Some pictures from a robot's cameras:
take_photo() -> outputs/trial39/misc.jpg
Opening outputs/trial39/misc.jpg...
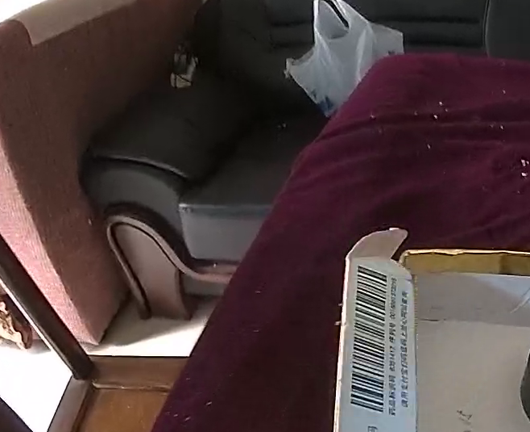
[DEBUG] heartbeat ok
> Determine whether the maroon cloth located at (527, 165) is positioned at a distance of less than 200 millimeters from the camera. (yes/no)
No.
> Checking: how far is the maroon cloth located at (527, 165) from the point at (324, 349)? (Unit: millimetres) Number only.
233
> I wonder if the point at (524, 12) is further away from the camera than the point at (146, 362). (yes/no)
Yes.
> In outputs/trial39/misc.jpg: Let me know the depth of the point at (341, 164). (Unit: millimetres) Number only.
360
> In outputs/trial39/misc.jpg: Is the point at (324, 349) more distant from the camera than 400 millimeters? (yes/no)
No.
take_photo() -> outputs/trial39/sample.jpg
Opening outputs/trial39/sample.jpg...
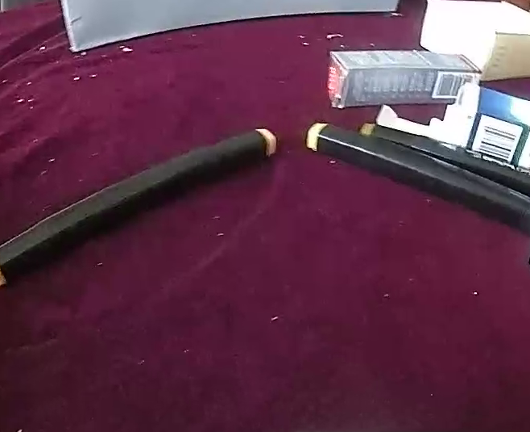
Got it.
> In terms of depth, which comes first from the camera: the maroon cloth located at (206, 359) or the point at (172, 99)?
maroon cloth located at (206, 359)
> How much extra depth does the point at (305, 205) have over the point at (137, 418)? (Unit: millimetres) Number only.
75
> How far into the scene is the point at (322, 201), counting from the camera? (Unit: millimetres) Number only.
220
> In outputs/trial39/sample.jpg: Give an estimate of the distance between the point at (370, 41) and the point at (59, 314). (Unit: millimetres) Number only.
310
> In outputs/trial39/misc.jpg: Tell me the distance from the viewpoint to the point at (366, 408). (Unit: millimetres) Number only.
92
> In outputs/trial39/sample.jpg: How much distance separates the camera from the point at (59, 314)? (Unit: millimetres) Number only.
177
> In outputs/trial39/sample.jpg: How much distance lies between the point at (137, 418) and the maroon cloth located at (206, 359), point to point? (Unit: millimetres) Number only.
31
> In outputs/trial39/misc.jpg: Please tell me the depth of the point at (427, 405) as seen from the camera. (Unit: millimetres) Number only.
187
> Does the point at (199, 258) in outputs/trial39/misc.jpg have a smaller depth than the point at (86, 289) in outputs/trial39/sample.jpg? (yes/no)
No.
